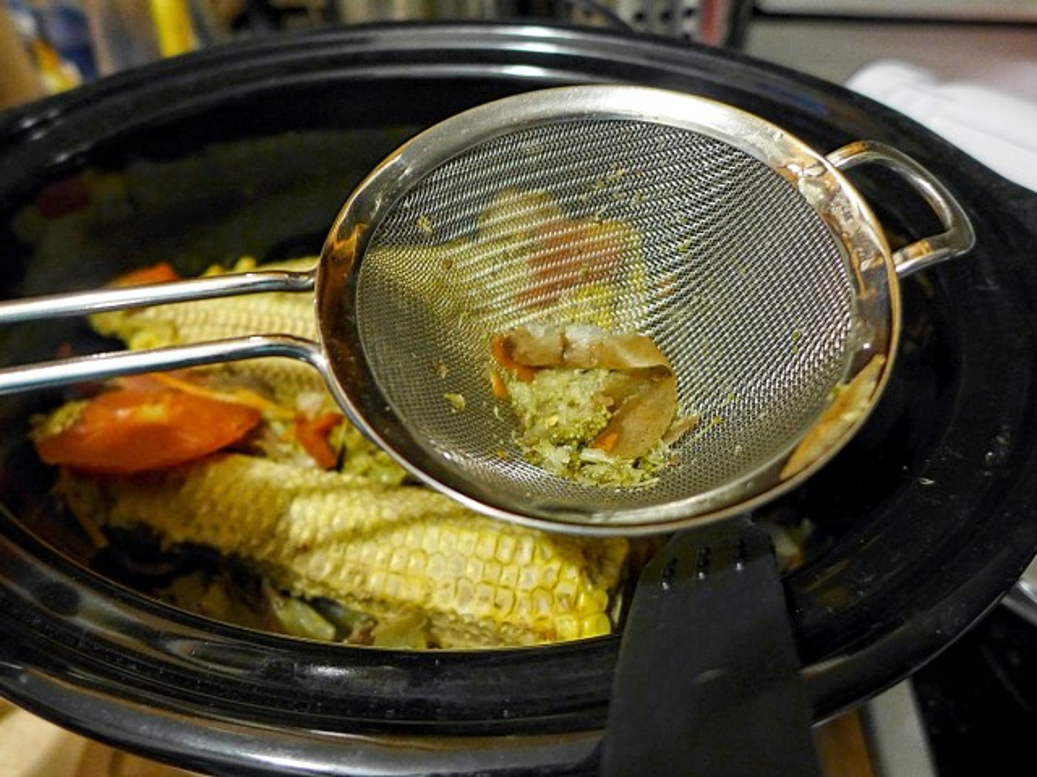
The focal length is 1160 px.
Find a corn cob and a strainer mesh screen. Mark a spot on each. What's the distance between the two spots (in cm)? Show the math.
Corn cob: pixel (370, 546), depth ≈ 32.3 cm
Strainer mesh screen: pixel (611, 271), depth ≈ 36.0 cm
Difference in the image plane ≈ 10.7 cm
Depth difference = 36.0 - 32.3 = 3.7 cm
Total distance = sqrt(difference in the image plane^2 + depth difference^2) = sqrt(10.7^2 + 3.7^2) = 11.3 cm
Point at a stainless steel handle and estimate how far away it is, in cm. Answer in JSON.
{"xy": [929, 191], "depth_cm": 30.4}
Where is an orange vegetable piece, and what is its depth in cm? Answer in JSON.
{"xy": [146, 431], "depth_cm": 35.3}
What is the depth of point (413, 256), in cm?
34.1
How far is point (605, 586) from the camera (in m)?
0.31
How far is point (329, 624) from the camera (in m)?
0.34
